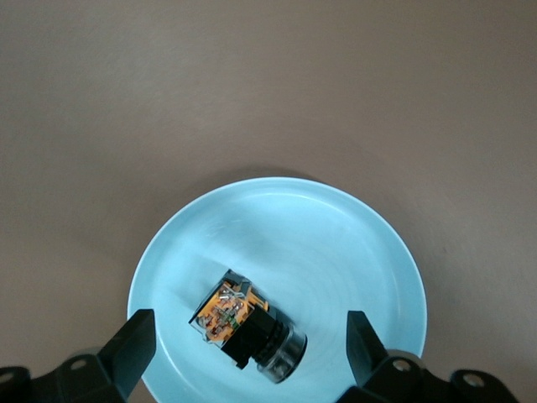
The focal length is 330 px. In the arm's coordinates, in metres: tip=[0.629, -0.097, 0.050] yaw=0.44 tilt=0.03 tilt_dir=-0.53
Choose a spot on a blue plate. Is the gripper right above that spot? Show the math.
Blue plate: pixel (293, 227)
Going straight down, the gripper lands at: (253, 302)
Offset right in the image: about 0.026 m
Offset up in the image: about 0.043 m
Image right, in the arm's axes = (cos(yaw), sin(yaw)) = (cos(0.44), sin(0.44)) = (0.905, 0.426)
Image up, in the arm's axes = (-sin(yaw), cos(yaw)) = (-0.426, 0.905)
Move = offset right * image right + offset up * image up = 0.026 * (0.905, 0.426) + 0.043 * (-0.426, 0.905) = (0.005, 0.050) m
New position = tip + move = (0.629, -0.097) + (0.005, 0.050) = (0.634, -0.047) m
Distance to move = sqrt(0.005^2 + 0.050^2) = 0.050 m
Lined up (within 0.02 m)? 0.050 >= 0.02, so no
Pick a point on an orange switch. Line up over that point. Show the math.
Orange switch: pixel (247, 327)
Going straight down, the gripper lands at: (253, 302)
Offset right in the image: about -0.004 m
Offset up in the image: about -0.013 m
Image right, in the arm's axes = (cos(yaw), sin(yaw)) = (cos(0.44), sin(0.44)) = (0.905, 0.426)
Image up, in the arm's axes = (-sin(yaw), cos(yaw)) = (-0.426, 0.905)
Move = offset right * image right + offset up * image up = -0.004 * (0.905, 0.426) + (-0.013) * (-0.426, 0.905) = (0.002, -0.013) m
New position = tip + move = (0.629, -0.097) + (0.002, -0.013) = (0.631, -0.110) m
Distance to move = sqrt(0.002^2 + (-0.013)^2) = 0.013 m
Lined up to begin with (within 0.02 m)? 0.013 < 0.02, so yes
